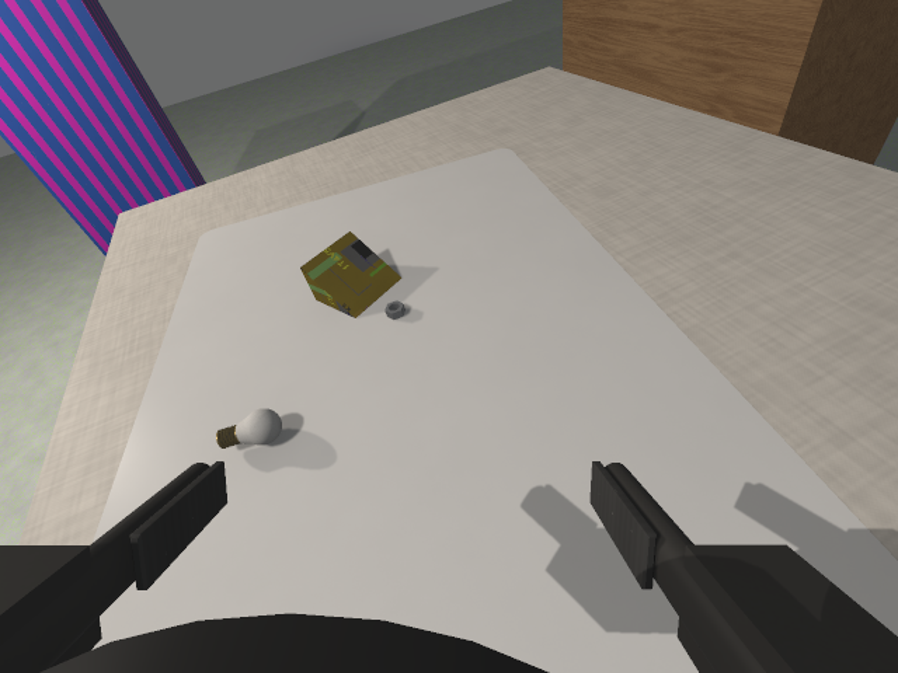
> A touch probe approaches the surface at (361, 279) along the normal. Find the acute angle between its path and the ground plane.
56 deg
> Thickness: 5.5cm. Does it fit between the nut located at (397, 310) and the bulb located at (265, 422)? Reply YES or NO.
YES
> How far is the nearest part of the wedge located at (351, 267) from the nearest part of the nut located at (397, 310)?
1.9cm
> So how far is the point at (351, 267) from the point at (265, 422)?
14.7cm
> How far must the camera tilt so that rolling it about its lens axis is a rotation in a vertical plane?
44 deg
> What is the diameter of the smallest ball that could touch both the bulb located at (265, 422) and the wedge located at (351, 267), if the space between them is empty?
9.7cm
